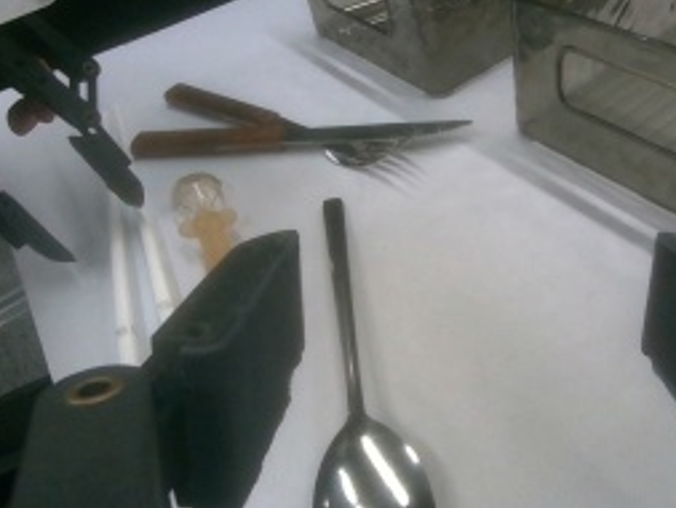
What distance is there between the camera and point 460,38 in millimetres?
321

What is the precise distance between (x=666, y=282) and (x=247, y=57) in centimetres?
39.5

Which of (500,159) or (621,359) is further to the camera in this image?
(500,159)

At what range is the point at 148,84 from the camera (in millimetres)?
437

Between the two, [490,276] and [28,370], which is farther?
[28,370]

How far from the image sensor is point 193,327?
0.076 metres

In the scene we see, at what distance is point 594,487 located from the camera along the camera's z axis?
0.559ft

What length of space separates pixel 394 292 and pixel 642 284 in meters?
0.100

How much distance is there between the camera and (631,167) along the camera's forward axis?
9.35 inches

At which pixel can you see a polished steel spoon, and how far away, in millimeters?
[372,482], 181 millimeters

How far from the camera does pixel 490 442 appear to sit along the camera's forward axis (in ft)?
0.623

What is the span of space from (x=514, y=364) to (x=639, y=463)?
0.052 meters

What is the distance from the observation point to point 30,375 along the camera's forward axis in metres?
1.164

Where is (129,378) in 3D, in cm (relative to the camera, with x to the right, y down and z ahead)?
(-2.3, 1.4, 7.1)

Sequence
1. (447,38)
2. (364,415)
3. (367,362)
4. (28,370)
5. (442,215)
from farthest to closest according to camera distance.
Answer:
(28,370) → (447,38) → (442,215) → (367,362) → (364,415)

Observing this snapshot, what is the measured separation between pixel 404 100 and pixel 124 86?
0.712ft

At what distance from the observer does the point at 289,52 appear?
1.390 ft

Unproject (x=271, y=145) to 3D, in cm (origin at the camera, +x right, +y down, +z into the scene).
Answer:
(-3.6, -6.2, 33.7)
